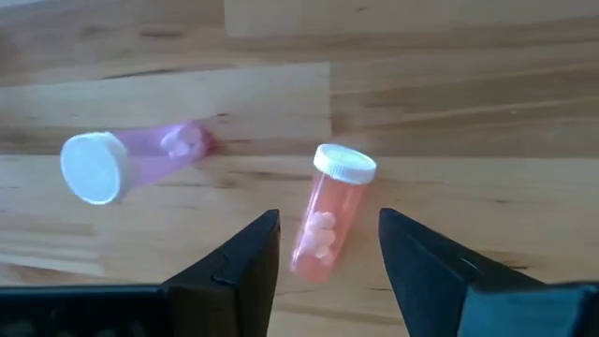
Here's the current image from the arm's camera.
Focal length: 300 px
the pink medicine bottle at (346, 168) ahead of fingertips along the gripper's axis: 32 millimetres.
sideways move to the pink medicine bottle at (346, 168): Right by 8 millimetres.
